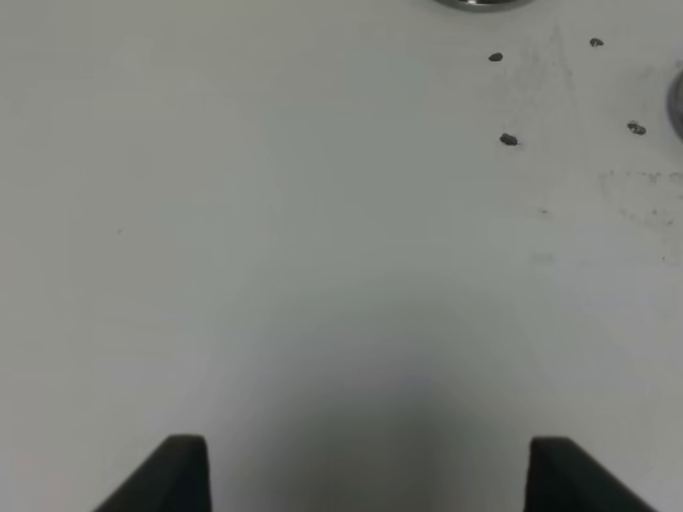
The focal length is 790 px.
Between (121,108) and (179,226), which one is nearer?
(179,226)

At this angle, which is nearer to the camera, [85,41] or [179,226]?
[179,226]

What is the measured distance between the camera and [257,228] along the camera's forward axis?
0.38 m

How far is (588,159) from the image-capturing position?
0.41m

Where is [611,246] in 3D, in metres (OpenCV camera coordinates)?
(0.131, -0.004, 0.384)

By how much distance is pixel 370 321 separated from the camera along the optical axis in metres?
0.36

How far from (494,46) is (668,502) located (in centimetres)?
26.4

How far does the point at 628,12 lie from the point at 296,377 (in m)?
0.31

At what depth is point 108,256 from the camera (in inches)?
14.63

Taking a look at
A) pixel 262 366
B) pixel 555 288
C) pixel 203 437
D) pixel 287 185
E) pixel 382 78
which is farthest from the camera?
pixel 382 78

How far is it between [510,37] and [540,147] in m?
0.08

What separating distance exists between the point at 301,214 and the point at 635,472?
0.19 metres

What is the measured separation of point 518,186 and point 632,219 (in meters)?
0.06

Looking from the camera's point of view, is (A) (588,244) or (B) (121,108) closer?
(A) (588,244)

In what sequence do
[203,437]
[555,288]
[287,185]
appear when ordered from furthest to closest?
[287,185] > [555,288] > [203,437]

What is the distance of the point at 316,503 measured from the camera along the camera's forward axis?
314 mm

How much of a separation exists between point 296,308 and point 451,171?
0.369ft

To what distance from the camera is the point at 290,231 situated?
38.3 centimetres

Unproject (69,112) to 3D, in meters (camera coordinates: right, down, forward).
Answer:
(-0.141, -0.075, 0.418)

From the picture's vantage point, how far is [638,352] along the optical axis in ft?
1.16

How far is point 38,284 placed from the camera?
36.2 centimetres

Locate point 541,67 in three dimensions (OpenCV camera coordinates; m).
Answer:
(0.113, -0.107, 0.449)

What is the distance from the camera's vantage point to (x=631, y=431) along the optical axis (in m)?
0.33
